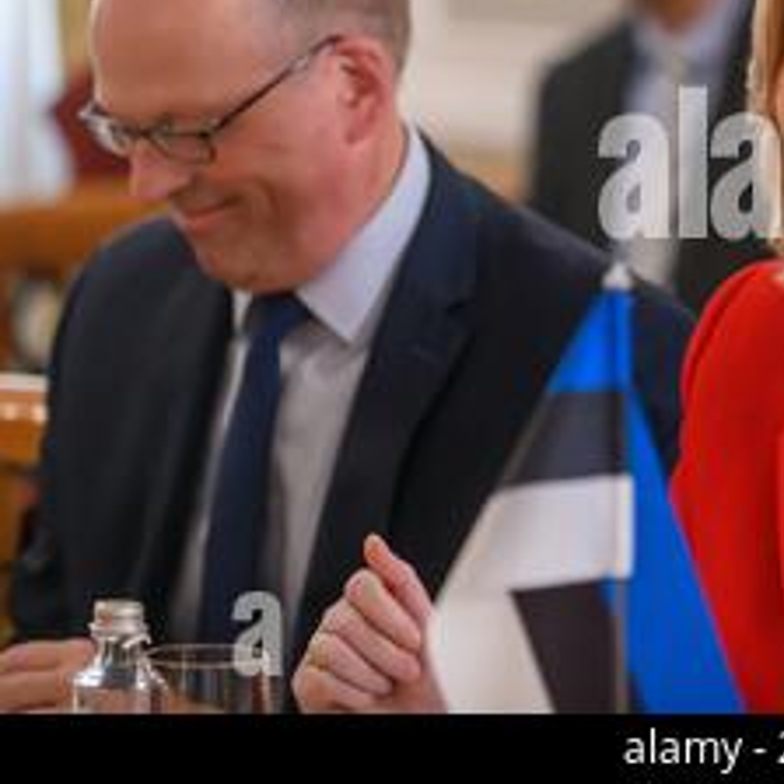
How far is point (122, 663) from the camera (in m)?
3.751
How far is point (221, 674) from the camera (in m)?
3.635
